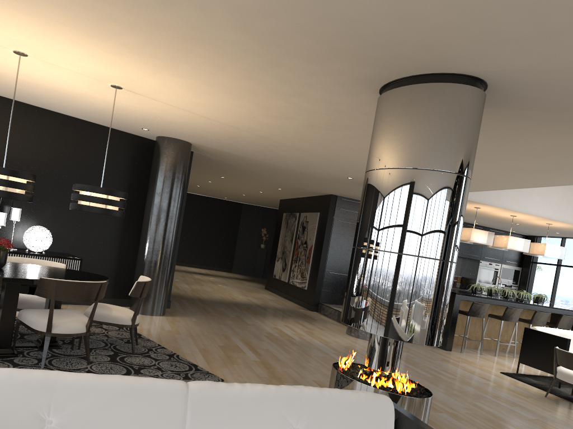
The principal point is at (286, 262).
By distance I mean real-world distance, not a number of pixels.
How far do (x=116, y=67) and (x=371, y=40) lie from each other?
250 cm

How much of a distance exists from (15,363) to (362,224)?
3.19 m

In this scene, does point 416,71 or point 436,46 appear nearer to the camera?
point 436,46

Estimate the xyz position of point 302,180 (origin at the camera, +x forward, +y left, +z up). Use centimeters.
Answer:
(986, -32, 162)

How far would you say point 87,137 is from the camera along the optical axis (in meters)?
7.27

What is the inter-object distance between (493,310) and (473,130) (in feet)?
24.4

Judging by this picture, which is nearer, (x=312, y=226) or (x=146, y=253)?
(x=146, y=253)

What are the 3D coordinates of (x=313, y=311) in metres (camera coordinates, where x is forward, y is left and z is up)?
(11.38, -0.61, -1.15)

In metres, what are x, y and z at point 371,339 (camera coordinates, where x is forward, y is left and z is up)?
(3.71, -0.64, -0.58)

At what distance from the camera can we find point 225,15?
9.89ft

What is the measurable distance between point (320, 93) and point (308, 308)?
307 inches

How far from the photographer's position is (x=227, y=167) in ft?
32.1

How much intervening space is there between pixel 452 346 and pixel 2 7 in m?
8.73

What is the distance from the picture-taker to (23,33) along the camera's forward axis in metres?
3.94

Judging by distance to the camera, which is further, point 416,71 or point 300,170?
point 300,170

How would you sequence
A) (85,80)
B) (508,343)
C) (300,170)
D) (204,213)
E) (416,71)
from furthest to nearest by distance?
(204,213)
(508,343)
(300,170)
(85,80)
(416,71)

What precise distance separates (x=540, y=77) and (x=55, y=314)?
433 cm

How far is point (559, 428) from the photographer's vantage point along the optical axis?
512cm

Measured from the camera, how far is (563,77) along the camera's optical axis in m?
3.10

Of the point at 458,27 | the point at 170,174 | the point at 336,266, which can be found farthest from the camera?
the point at 336,266

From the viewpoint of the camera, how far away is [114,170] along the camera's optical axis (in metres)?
7.59

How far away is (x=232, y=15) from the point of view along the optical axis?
2992mm

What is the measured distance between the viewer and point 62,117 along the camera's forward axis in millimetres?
7004
